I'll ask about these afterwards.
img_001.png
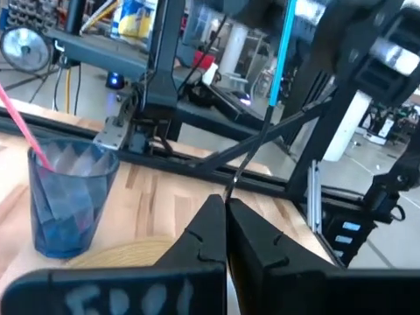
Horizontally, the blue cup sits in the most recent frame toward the left.
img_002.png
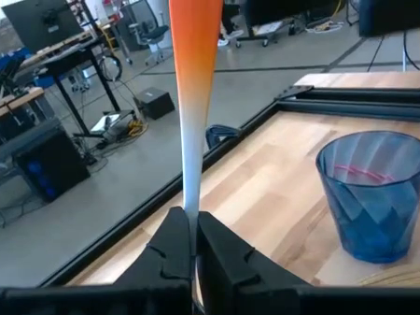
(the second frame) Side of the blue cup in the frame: right.
